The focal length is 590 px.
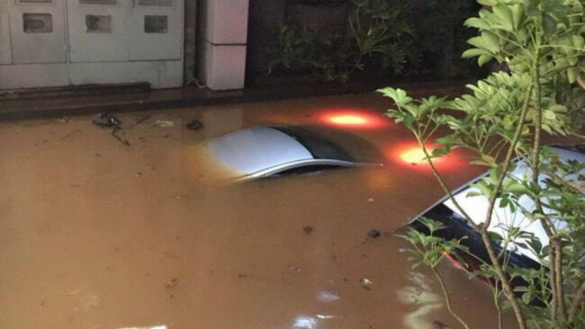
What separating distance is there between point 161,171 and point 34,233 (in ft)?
4.26

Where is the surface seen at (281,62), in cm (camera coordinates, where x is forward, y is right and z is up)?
(777, -15, 135)

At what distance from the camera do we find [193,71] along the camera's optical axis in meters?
7.56

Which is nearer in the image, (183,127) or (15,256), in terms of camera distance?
(15,256)

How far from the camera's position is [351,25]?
8.45 metres

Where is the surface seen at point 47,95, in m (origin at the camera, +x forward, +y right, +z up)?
(6.39, -2.66, 0.75)

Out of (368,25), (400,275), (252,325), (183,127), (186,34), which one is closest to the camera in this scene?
(252,325)

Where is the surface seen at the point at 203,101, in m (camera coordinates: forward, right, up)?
(6.89, -1.04, 0.73)

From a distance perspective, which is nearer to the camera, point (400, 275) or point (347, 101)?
point (400, 275)

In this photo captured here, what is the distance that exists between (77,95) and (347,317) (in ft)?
14.8

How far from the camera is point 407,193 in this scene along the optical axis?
4973 millimetres

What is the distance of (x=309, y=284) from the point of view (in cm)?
365

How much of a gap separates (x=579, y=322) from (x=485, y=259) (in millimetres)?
1787

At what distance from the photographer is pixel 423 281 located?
3.77 meters

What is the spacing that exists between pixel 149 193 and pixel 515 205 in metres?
3.22

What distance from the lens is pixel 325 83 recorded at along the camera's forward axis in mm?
8055

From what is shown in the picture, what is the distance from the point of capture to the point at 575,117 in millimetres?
2020

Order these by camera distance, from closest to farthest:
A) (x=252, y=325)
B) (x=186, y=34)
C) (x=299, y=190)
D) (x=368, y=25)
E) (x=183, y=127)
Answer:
(x=252, y=325), (x=299, y=190), (x=183, y=127), (x=186, y=34), (x=368, y=25)

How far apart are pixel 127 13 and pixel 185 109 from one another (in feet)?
4.18

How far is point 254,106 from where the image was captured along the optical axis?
7.06 meters

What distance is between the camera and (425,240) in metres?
2.17

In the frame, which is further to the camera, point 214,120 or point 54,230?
point 214,120

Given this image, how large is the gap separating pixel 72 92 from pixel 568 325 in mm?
5851
